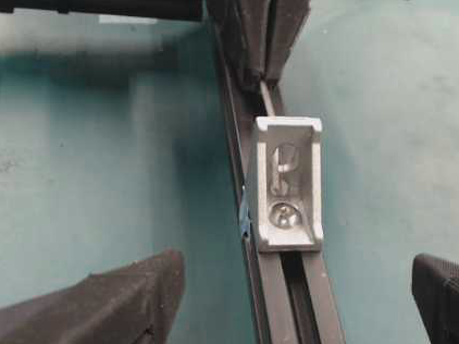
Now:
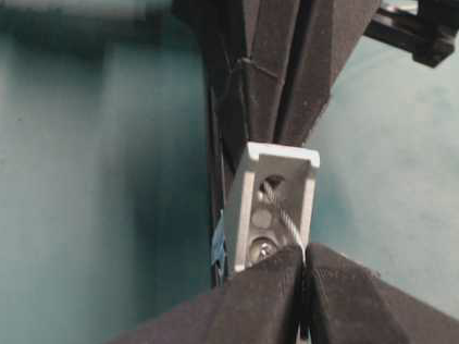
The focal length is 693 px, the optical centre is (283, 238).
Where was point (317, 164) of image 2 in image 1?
[319, 129]
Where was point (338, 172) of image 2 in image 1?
[352, 157]
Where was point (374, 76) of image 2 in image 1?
[377, 73]
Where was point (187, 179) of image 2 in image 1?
[214, 178]
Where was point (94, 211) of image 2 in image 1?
[134, 213]
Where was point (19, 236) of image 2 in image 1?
[71, 240]
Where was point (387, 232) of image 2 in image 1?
[403, 204]
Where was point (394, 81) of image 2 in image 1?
[396, 75]
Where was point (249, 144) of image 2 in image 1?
[258, 118]
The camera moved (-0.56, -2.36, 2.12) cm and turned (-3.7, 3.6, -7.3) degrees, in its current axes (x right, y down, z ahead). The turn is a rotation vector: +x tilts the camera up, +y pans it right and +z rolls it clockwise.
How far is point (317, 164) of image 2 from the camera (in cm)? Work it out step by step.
Same point in image 1: (319, 129)
Lens distortion: small
With the camera's turn undone = (319, 129) rotated by (3.7, -3.6, 7.3) degrees = (292, 86)
Parallax in y = 86 − 164 = -78 px
Pixels from centre = 86 − 238 = -152 px
Depth = (focal length × move down − pixels from centre × move ahead) / parallax = (693 × (-2.36) − (-152) × 2.12) / (-78) = (-1635.48 − (-322.24)) / (-78) = -1313.24 / (-78) = 16.8 cm
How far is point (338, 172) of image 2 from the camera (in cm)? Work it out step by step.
Same point in image 1: (352, 157)
Lens distortion: small
With the camera's turn undone = (352, 157) rotated by (3.7, -3.6, 7.3) degrees = (321, 119)
Parallax in y = 119 − 172 = -53 px
Pixels from centre = 119 − 238 = -119 px
Depth = (focal length × move down − pixels from centre × move ahead) / parallax = (693 × (-2.36) − (-119) × 2.12) / (-53) = (-1635.48 − (-252.28)) / (-53) = -1383.2 / (-53) = 26.1 cm
